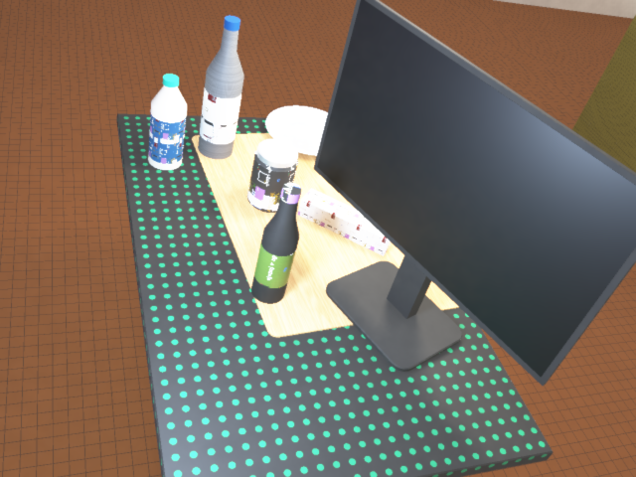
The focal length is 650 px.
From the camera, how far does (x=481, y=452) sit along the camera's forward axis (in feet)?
3.276

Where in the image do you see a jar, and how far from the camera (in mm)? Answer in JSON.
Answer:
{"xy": [271, 173], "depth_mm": 1239}

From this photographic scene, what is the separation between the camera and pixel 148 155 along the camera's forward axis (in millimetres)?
1351

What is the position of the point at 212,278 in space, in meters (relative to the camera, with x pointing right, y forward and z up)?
(-0.186, 1.148, -0.071)

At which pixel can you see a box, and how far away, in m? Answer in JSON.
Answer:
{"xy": [342, 221], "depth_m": 1.283}

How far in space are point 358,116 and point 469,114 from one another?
0.233m

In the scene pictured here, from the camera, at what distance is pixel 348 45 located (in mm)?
1060

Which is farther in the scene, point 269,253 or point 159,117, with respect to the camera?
point 159,117

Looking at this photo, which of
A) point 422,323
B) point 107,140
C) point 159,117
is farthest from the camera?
point 107,140

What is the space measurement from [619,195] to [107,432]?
1353 mm

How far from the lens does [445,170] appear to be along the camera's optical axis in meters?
0.973

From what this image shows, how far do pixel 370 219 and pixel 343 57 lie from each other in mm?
278

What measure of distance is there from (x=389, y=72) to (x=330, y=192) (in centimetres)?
43.7

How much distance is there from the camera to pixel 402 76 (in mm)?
986

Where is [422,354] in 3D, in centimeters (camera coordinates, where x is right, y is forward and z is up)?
(17.8, 110.4, -19.6)

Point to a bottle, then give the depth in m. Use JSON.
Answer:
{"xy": [222, 96], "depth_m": 1.305}

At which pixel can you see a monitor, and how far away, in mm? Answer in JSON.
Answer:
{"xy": [468, 202], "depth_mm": 956}

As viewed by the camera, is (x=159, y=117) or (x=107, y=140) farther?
(x=107, y=140)

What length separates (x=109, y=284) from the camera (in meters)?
1.997

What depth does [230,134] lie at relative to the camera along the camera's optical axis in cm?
137.7

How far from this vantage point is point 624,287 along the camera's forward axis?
253.7 cm
